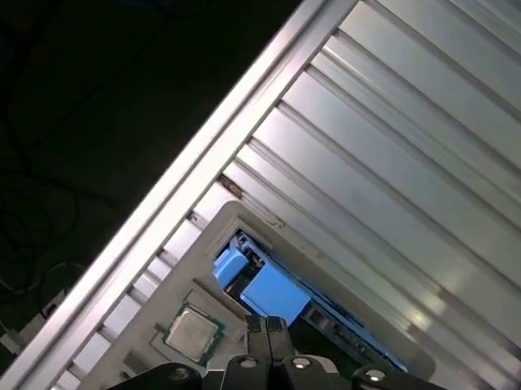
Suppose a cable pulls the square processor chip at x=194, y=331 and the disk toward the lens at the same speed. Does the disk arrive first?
Yes
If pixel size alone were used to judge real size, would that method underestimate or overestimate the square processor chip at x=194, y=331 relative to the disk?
Underestimate
